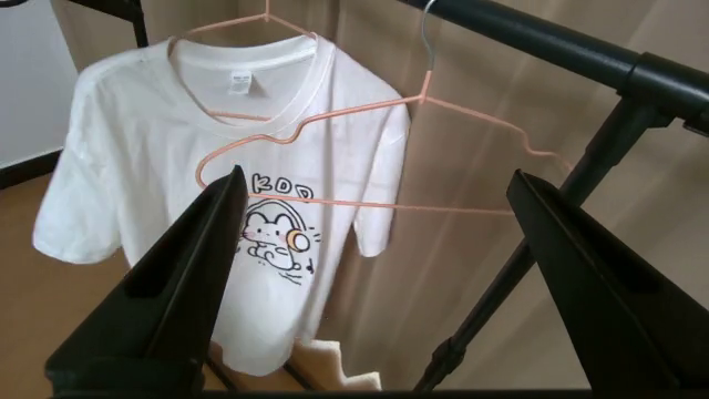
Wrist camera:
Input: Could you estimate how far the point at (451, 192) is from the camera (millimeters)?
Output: 650 millimeters.
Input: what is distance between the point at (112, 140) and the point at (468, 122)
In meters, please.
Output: 0.489 meters.
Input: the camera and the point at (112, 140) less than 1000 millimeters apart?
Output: Yes.
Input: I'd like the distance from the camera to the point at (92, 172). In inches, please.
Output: 18.2 inches.
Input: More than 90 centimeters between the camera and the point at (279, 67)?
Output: No.
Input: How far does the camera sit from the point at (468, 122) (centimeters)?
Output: 54.6 centimeters.
